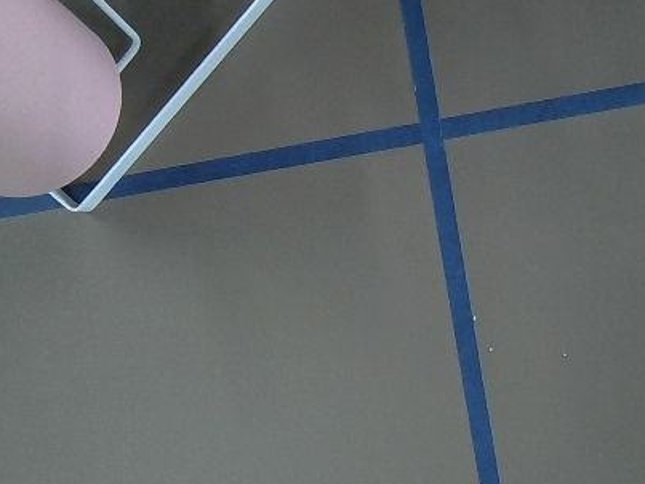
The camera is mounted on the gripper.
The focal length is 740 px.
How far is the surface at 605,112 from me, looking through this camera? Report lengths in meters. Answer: about 0.339 meters
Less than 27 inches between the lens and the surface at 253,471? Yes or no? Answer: yes
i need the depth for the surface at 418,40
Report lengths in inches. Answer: about 13.7 inches
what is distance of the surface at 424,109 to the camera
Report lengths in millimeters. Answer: about 349 millimeters
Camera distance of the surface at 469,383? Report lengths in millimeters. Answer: about 349 millimeters
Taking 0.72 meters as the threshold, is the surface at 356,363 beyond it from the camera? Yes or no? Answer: no
